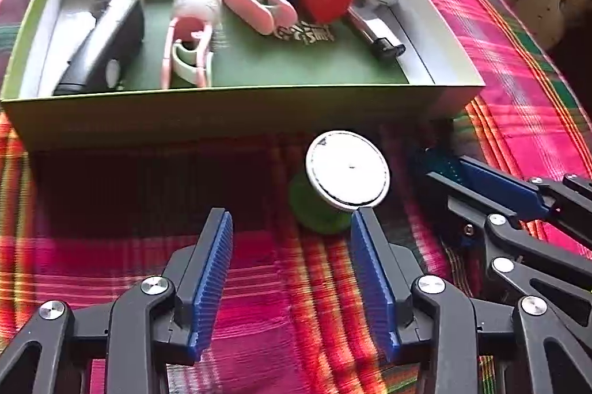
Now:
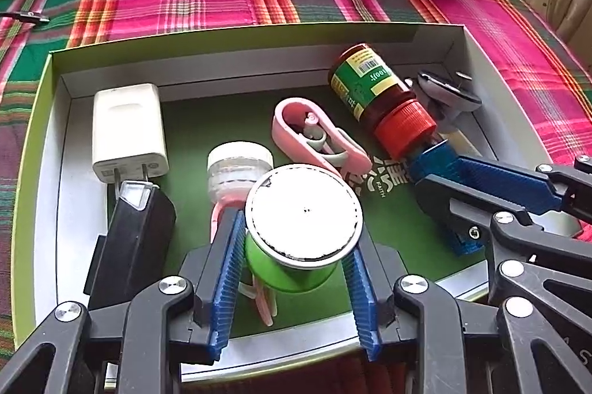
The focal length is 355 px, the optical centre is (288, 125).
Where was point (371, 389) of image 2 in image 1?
[290, 177]
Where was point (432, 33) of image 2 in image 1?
out of view
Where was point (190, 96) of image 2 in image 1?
out of view
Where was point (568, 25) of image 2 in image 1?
out of view
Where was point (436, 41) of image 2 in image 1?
out of view
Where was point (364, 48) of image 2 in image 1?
out of view
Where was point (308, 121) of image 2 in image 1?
out of view
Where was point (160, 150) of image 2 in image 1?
out of view
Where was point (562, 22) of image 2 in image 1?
out of view
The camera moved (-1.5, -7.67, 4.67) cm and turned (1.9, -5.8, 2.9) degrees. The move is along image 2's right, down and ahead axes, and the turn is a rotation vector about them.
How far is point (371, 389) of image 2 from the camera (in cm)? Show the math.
In image 1: (290, 177)
Lens distortion: too large to triangulate
Estimated depth ≈ 10.9 cm
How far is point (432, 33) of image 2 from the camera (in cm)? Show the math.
In image 1: out of view, so can't triangulate
Estimated depth ≈ 20.0 cm
